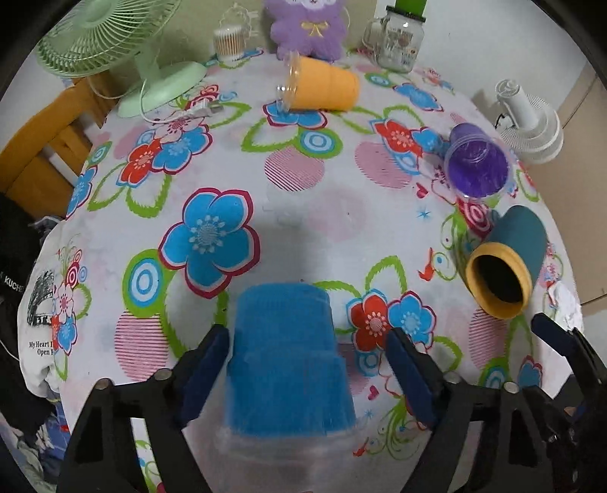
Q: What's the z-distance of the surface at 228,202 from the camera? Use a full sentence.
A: The surface at 228,202 has a depth from the camera of 18.2 centimetres.
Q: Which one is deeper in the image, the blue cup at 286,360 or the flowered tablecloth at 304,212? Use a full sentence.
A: Depth comparison of the flowered tablecloth at 304,212 and the blue cup at 286,360: the farther is the flowered tablecloth.
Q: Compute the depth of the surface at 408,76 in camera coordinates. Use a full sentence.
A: The camera is separated from the surface at 408,76 by 30.1 centimetres.
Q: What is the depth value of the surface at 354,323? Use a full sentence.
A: The distance between the lens and the surface at 354,323 is 15.4 centimetres.
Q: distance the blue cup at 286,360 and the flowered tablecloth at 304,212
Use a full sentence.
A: From the blue cup at 286,360 to the flowered tablecloth at 304,212 it is 12.2 centimetres.
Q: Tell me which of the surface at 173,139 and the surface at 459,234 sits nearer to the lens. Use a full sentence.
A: Of the surface at 459,234 and the surface at 173,139, the one nearer the lens is the surface at 459,234.
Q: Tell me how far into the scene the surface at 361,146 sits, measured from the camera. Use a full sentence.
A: The estimated depth of the surface at 361,146 from the camera is 21.1 centimetres.
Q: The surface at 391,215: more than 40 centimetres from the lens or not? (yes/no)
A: No.
